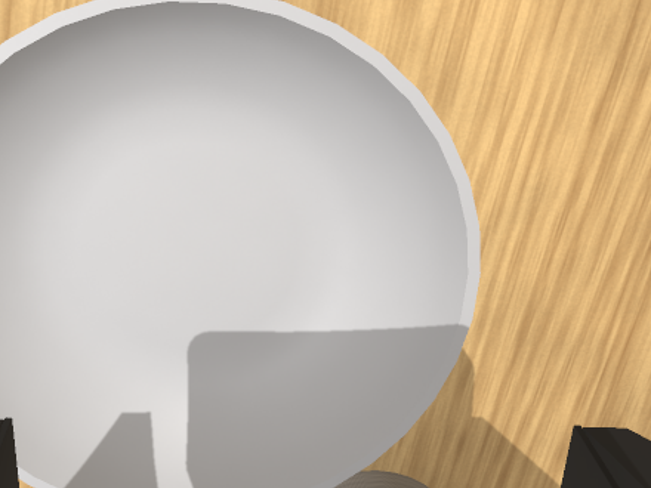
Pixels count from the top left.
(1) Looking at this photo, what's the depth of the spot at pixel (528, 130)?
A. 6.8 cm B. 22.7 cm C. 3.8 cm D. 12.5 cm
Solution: B. 22.7 cm
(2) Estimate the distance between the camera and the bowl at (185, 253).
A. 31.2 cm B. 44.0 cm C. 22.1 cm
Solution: C. 22.1 cm
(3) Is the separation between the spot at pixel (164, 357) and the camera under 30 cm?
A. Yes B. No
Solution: A. Yes
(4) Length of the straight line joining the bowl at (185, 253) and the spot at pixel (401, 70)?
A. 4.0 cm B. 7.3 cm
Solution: B. 7.3 cm
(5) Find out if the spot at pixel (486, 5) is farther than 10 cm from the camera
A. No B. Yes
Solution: B. Yes
